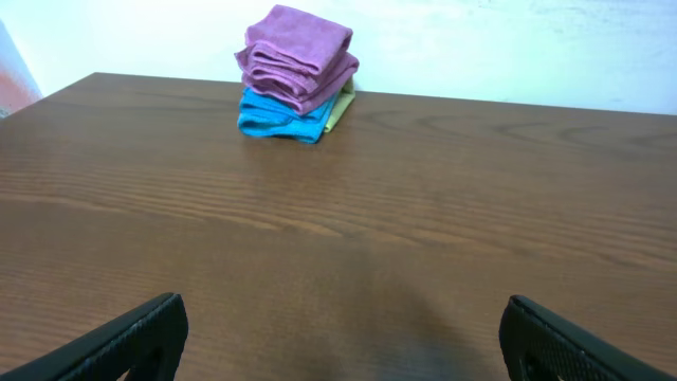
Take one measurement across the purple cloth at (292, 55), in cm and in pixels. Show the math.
Real size ≈ 14.5 cm
Endpoints: (247, 32), (345, 82)
Apparent size = √((345 − 247)² + (82 − 32)²) = 110 px
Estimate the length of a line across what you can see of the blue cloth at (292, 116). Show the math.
Real size ≈ 11.5 cm
Endpoints: (240, 113), (327, 118)
Apparent size = √((327 − 240)² + (118 − 113)²) = 87 px
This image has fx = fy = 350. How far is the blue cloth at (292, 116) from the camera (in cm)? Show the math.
Distance from the camera = focal length × real size ÷ apparent size = 350 × 11.5 ÷ 87 = 46.3 cm
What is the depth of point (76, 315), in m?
0.259
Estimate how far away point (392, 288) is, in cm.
28.5
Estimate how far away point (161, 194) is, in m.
0.372
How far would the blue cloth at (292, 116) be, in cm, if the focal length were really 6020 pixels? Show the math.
Distance from the camera = focal length × real size ÷ apparent size = 6020 × 11.5 ÷ 87 = 795.7 cm
